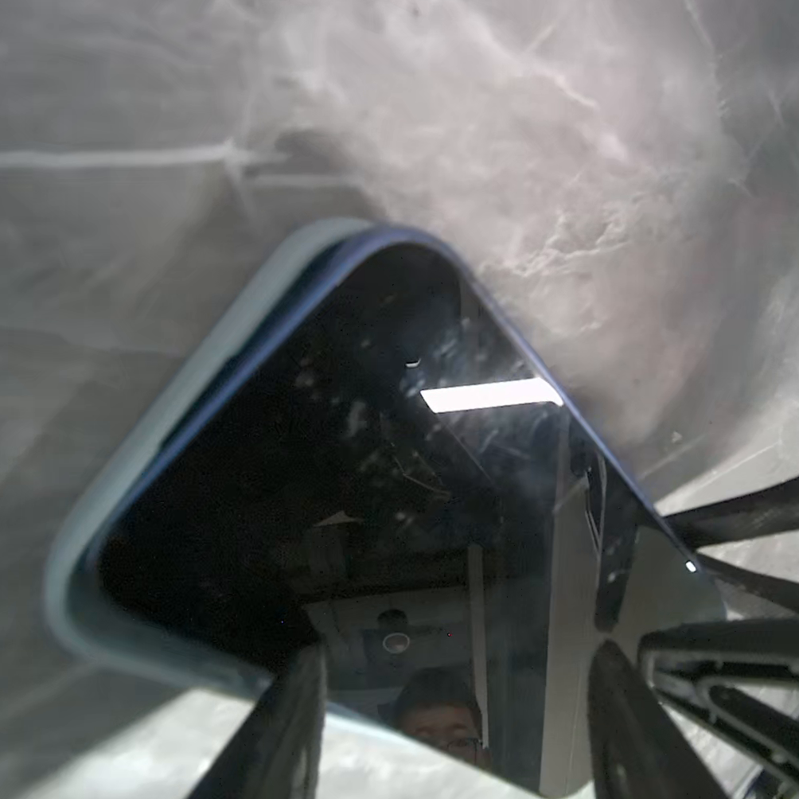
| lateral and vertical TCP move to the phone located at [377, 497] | 1.3 cm to the left, then 2.8 cm up |
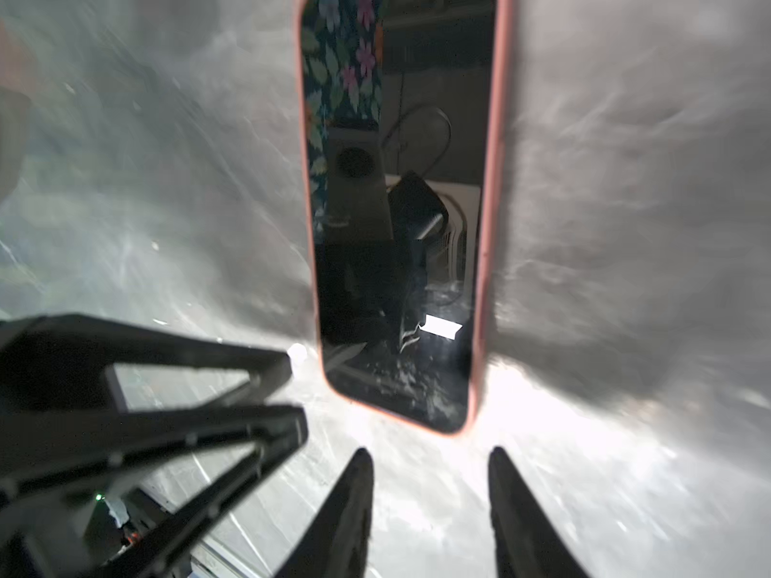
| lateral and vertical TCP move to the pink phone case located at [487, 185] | 2.0 cm to the right, then 6.7 cm up |
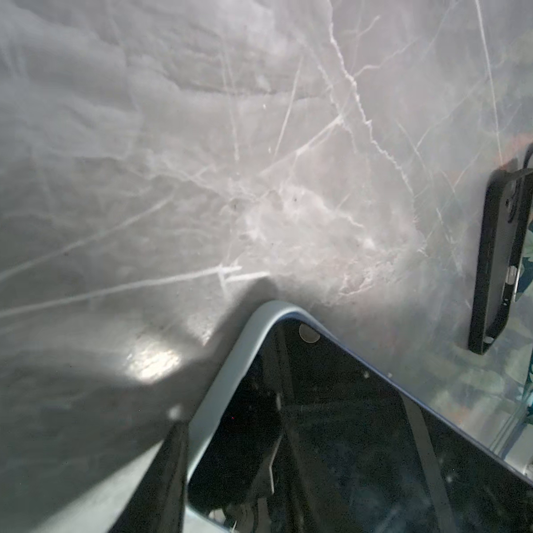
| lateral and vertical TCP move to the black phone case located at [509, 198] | 22.9 cm to the right, then 2.7 cm up |
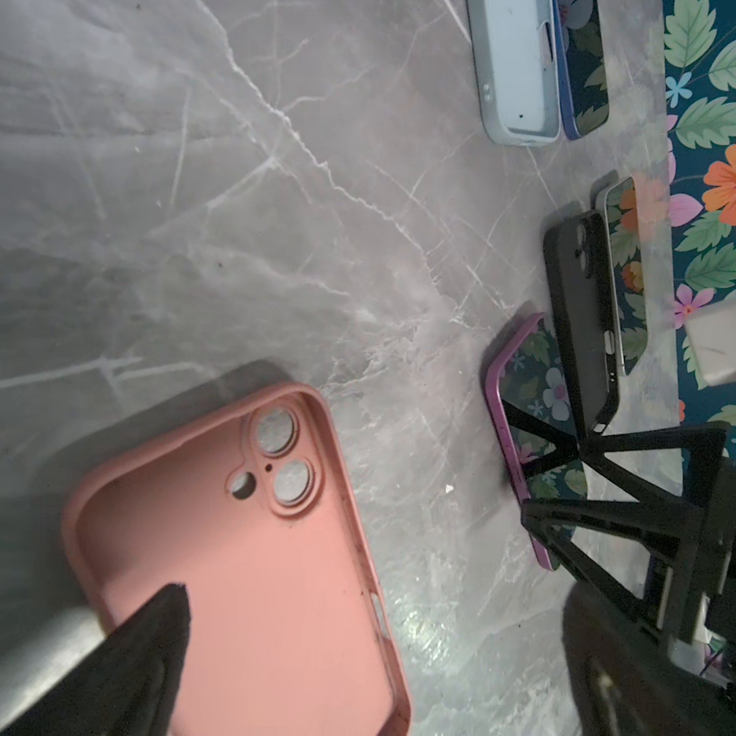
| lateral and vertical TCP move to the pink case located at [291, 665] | 2.9 cm to the left, then 6.0 cm down |
